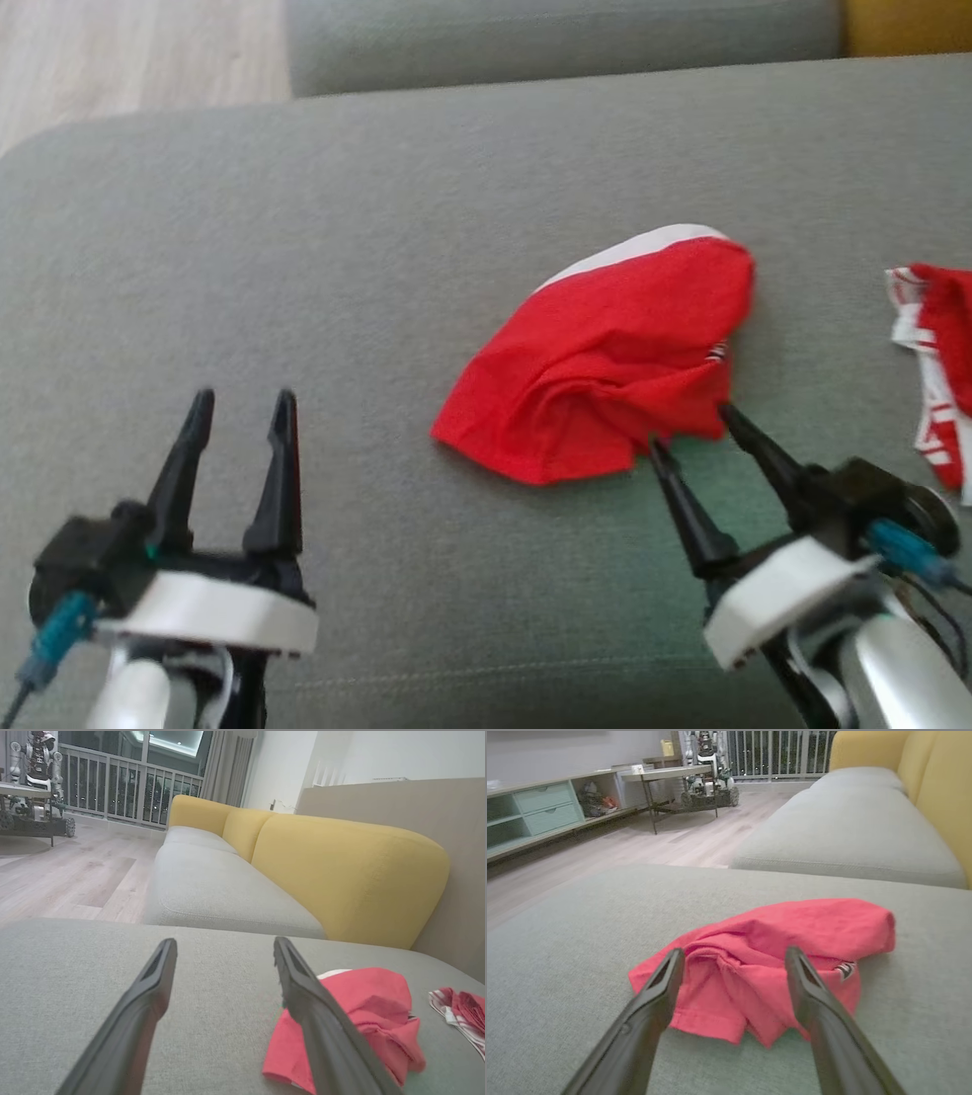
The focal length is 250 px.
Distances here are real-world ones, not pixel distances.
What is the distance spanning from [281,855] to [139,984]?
120.0 cm

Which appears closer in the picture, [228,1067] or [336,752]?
[228,1067]

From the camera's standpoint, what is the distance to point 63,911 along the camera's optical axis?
1.054 m

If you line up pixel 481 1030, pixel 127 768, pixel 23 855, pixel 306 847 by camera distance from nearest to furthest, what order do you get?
pixel 481 1030
pixel 306 847
pixel 23 855
pixel 127 768

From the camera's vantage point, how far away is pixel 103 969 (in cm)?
30.9

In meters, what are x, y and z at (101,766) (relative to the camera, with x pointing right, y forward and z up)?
(-1.706, 2.767, 1.788)

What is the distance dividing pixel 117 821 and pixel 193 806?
4.259ft

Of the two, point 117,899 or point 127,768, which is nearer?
point 117,899

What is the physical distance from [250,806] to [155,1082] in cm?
288.0

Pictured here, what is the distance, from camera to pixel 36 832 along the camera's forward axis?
1.881m

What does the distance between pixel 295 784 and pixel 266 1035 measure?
1.883 metres

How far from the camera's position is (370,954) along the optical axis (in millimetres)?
575

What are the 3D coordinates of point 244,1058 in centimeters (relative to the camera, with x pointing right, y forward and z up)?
(0.2, 25.0, -14.6)

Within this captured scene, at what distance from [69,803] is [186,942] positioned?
3479mm

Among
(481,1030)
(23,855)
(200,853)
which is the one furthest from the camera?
(23,855)

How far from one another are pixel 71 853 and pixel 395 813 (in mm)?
2119

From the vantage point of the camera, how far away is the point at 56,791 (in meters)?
2.036

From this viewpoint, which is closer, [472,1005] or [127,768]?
[472,1005]

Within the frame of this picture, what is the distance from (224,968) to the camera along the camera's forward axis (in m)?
0.375

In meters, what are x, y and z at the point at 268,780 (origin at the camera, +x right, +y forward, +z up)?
(0.243, 2.305, 1.255)

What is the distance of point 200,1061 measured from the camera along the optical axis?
23.4 cm

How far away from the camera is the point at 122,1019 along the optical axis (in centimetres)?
6.4

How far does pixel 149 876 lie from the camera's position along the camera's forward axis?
1748 millimetres
